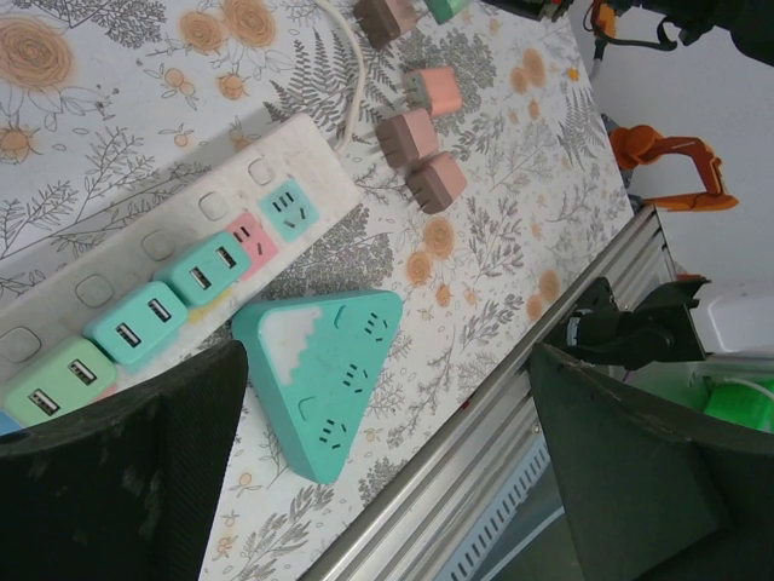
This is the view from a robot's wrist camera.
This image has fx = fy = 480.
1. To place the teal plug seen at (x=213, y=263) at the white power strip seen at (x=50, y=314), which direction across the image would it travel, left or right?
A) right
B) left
B)
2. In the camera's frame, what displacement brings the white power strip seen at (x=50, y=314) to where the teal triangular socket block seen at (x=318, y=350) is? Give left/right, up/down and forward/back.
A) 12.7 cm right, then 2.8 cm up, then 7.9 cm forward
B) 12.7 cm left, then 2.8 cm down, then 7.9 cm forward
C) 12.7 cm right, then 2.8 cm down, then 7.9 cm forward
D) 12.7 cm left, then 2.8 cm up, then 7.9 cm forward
C)
